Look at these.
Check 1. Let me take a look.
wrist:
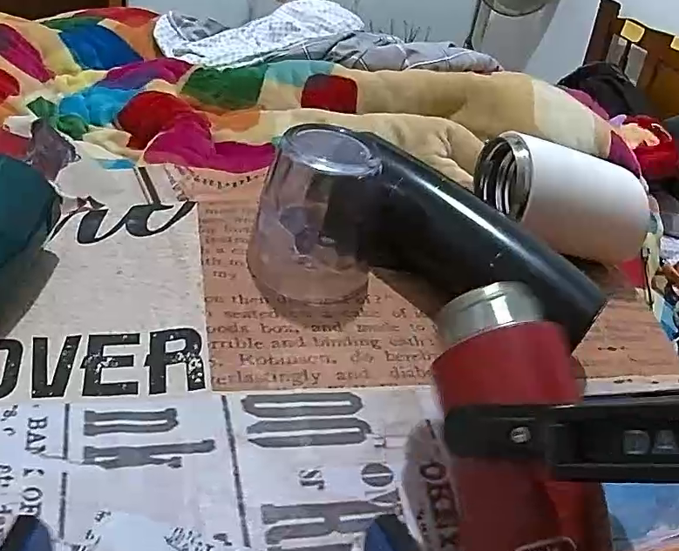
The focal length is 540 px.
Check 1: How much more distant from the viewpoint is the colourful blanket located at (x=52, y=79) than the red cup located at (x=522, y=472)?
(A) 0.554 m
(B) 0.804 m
A
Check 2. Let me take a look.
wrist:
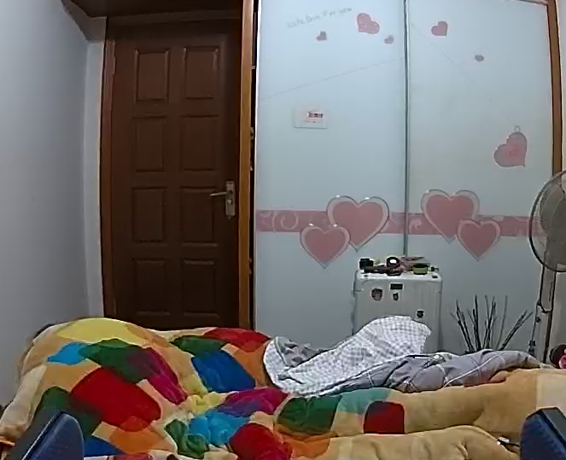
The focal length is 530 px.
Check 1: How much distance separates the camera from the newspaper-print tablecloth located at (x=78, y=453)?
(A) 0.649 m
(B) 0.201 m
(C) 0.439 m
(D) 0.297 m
B
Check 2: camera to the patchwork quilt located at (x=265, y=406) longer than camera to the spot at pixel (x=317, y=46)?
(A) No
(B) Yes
A
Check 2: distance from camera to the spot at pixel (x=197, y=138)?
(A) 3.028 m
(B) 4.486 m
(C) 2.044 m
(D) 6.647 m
A
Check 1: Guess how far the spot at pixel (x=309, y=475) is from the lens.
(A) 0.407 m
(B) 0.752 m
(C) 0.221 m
C
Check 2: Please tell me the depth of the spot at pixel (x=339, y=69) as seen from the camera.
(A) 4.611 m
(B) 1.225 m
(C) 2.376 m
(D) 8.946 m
C
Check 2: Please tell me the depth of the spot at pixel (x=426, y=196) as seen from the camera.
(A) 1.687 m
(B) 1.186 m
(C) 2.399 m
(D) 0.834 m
C
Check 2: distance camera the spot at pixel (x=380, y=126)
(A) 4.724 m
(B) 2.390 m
B
